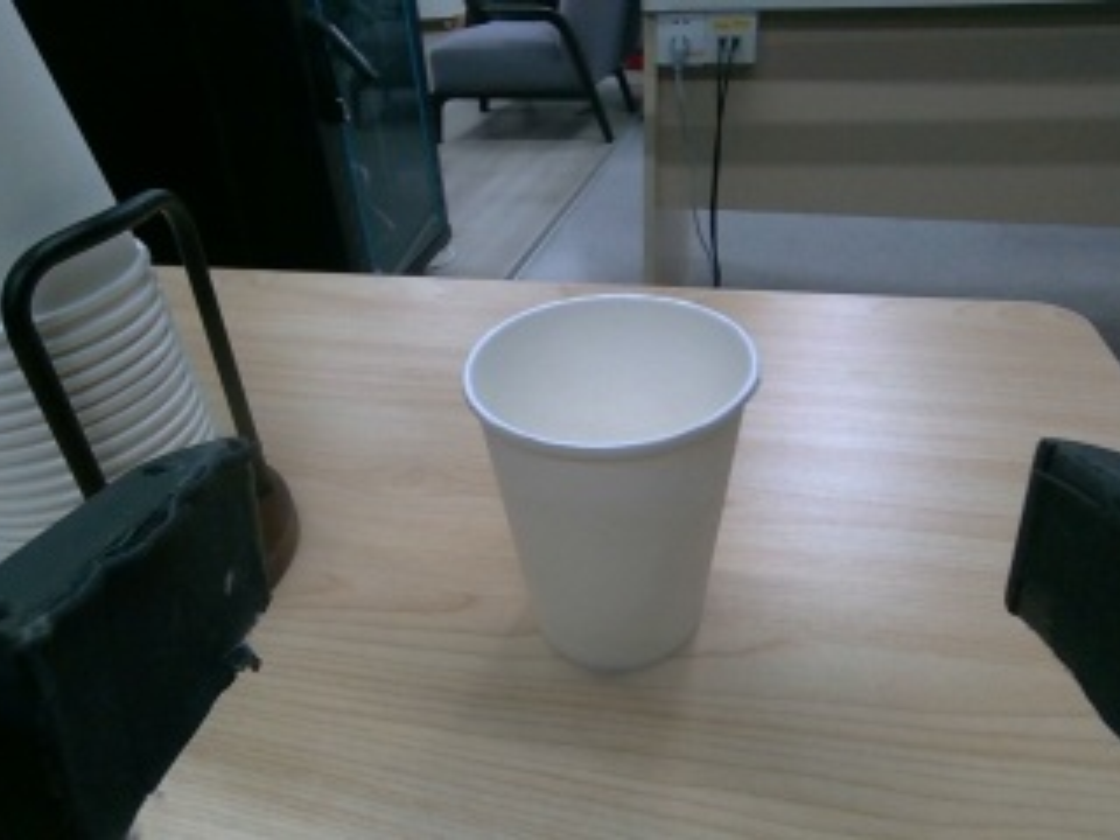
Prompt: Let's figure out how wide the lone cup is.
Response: About 6.1 cm.

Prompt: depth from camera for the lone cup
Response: About 17.0 cm.

